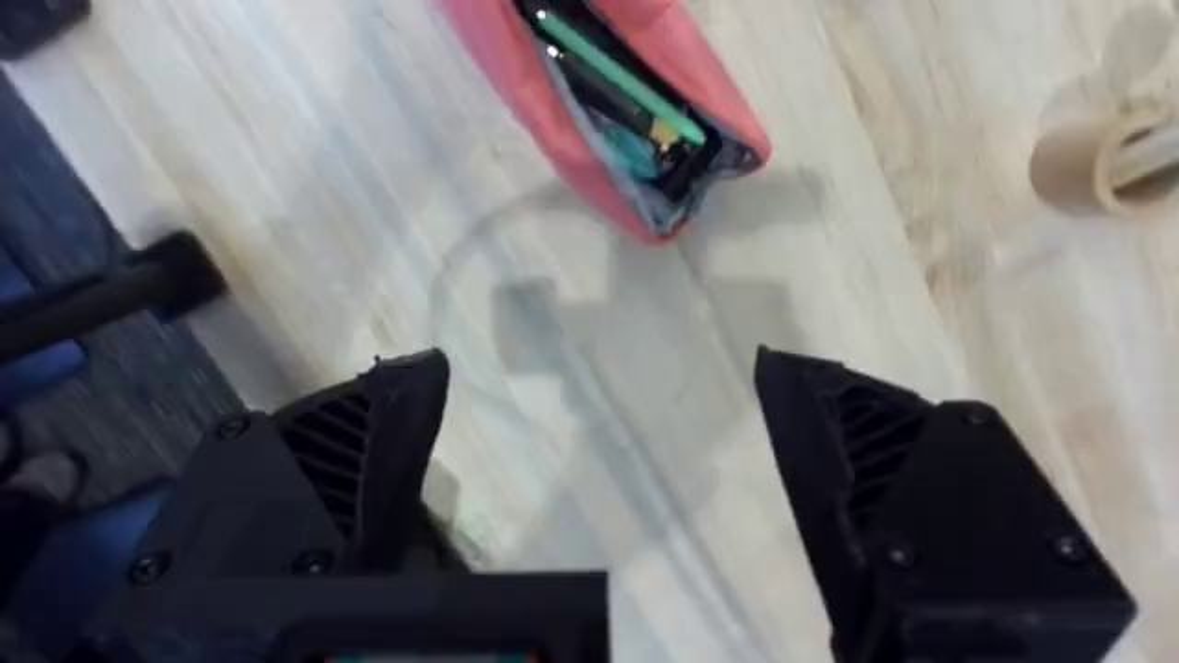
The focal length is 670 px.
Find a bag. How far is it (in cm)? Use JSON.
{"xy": [603, 70], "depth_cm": 37.6}
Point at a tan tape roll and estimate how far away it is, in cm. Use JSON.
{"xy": [1098, 175], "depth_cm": 37.3}
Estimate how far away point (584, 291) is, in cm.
44.5
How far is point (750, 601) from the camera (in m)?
0.512
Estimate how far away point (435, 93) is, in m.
0.410
